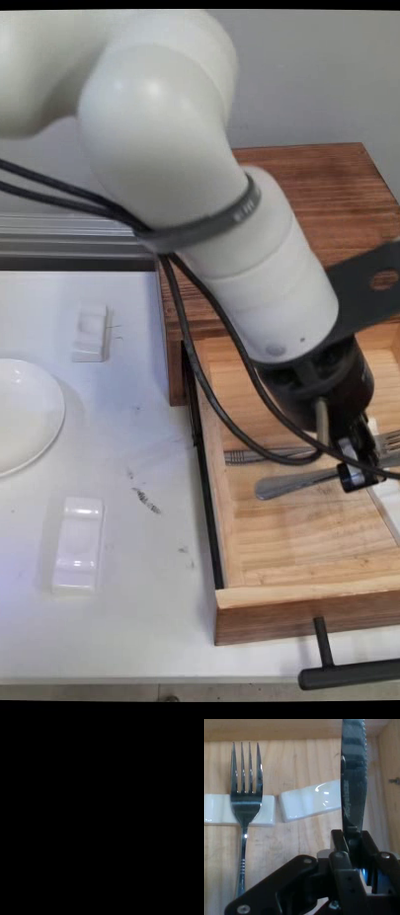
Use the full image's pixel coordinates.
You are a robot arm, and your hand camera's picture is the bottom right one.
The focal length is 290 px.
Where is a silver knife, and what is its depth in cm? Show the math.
Location: (353, 756)
Opposite edges: (341, 759), (366, 759)
Apparent size = 366 - 341 = 25 px
True size ≈ 1.4 cm
Depth = focal length · true size / apparent size = 290 · 1.4 / 25 = 16.2 cm
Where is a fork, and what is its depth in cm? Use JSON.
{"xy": [246, 807], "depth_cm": 29.4}
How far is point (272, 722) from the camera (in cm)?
29.3
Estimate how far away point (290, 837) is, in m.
0.313
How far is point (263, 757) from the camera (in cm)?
33.0
